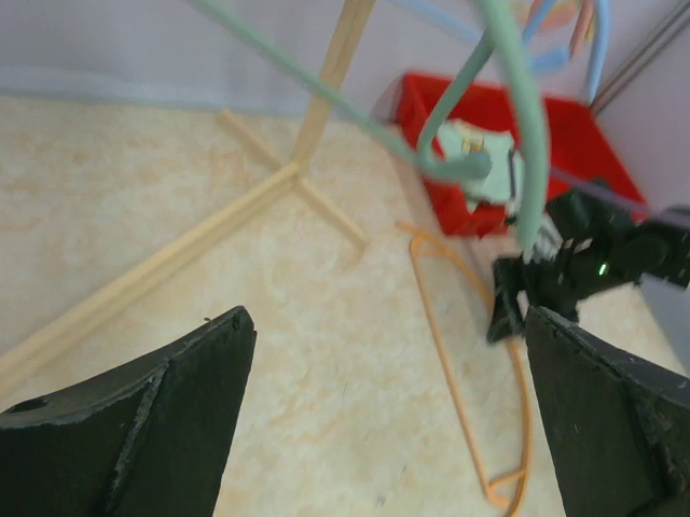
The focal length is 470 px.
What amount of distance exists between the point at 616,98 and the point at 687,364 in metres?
0.53

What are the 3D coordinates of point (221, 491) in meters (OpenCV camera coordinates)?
(-0.113, 0.215, 0.439)

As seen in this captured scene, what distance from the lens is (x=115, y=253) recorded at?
1.714 ft

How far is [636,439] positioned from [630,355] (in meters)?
0.02

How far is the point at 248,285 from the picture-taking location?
553 mm

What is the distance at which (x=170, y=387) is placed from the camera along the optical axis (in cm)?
9.6

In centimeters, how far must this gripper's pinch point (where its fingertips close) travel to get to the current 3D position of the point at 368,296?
45.1

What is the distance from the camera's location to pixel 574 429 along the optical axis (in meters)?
0.11

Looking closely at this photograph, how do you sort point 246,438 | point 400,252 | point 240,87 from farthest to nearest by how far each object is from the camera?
point 240,87
point 400,252
point 246,438

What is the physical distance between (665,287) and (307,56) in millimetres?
745

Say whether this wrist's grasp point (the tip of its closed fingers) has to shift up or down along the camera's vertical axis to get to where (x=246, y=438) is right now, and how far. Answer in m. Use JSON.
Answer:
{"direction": "down", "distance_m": 0.159}

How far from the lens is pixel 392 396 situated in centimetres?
53.9

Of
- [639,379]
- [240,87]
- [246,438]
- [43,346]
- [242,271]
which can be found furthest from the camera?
[240,87]

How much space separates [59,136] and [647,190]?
0.95 m

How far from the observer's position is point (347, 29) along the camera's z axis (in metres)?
0.45

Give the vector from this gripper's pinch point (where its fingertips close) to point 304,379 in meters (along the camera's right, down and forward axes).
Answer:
(-0.058, 0.114, 0.368)

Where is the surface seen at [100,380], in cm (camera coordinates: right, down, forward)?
(-4.7, 2.4, 9.4)

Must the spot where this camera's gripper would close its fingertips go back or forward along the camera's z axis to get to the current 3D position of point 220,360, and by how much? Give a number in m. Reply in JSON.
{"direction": "back", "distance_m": 0.026}

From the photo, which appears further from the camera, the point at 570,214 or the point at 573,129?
the point at 573,129

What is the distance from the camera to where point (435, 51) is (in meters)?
0.72

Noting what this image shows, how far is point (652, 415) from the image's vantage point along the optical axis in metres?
0.07

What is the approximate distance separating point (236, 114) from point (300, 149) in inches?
6.15

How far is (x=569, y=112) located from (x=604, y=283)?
57.4 cm

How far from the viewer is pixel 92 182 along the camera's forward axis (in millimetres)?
556

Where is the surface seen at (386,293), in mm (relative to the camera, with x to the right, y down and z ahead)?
(55, 46, 610)

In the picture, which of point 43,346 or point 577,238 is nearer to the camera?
point 43,346

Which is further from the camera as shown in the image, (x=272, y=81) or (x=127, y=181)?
(x=272, y=81)
